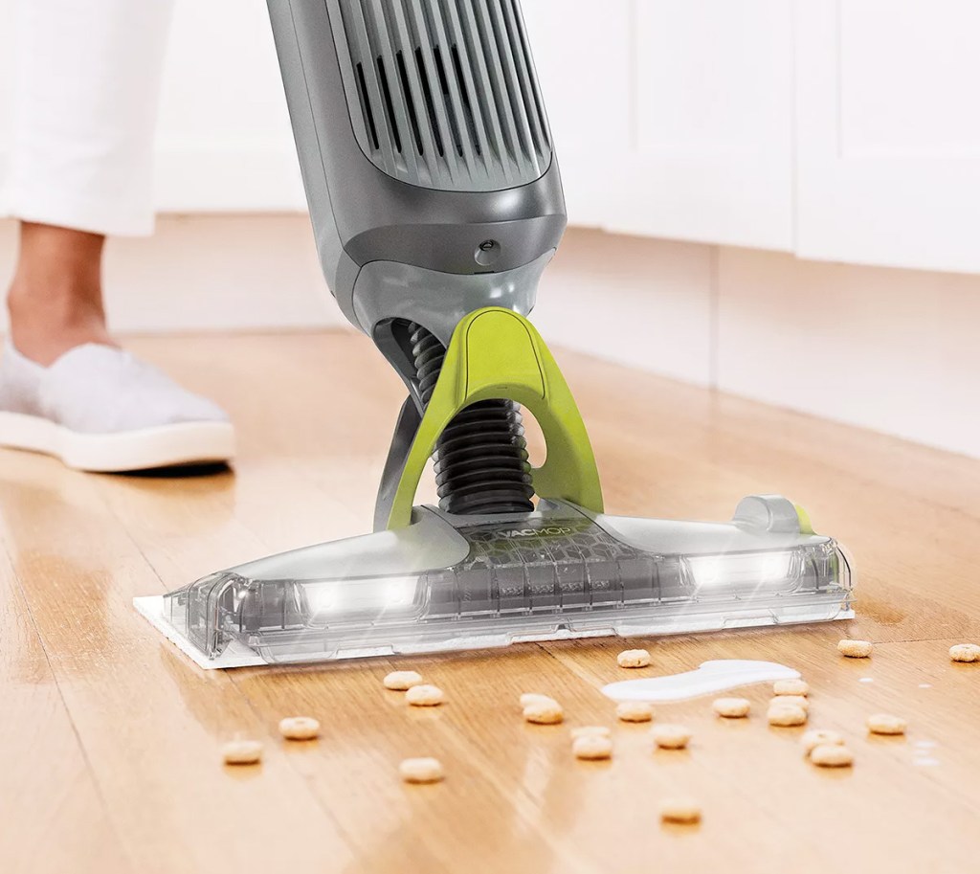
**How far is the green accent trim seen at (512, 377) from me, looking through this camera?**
About 87.4cm.

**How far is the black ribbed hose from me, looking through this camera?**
About 90.5cm.

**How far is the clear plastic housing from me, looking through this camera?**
About 85.7cm.

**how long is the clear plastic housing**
About 25.4cm.

